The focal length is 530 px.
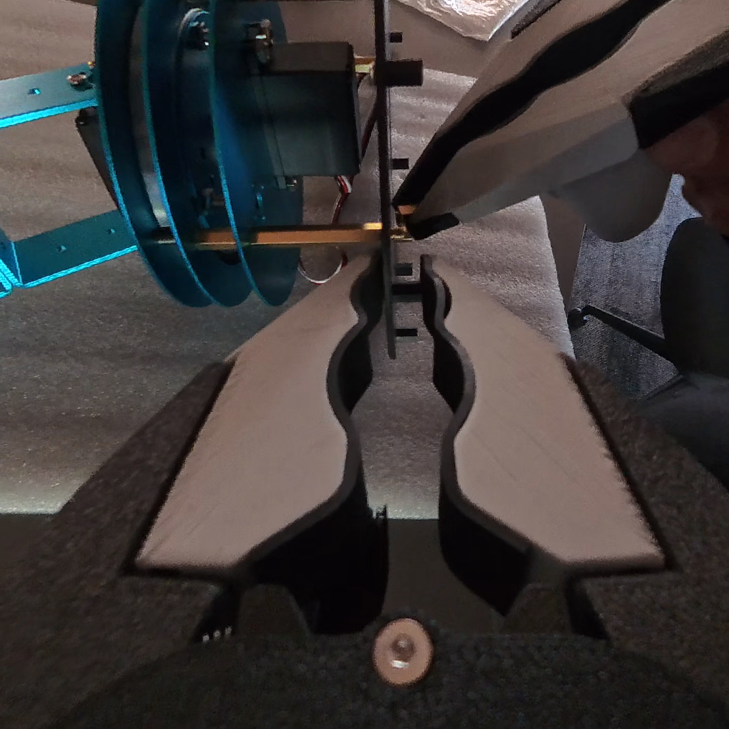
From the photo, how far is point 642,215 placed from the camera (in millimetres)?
157

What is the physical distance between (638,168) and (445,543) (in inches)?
4.88

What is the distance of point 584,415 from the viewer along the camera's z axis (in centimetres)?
8.2

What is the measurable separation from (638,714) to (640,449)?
0.122ft

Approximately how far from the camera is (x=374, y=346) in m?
0.233

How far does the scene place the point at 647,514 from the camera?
0.068 m

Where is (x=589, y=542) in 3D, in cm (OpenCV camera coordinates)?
(2.8, 2.2, 6.6)

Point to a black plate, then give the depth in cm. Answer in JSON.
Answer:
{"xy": [383, 100], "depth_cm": 11.0}

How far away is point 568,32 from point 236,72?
96 mm

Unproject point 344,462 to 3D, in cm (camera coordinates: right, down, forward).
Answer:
(-0.2, 1.3, 7.8)

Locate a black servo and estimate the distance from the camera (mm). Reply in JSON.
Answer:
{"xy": [312, 108], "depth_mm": 162}

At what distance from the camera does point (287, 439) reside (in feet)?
0.271

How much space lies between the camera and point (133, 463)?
0.081 metres

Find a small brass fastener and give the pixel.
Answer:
[404,212]

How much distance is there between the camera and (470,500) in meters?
0.072

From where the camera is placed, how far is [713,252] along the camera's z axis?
1.209m
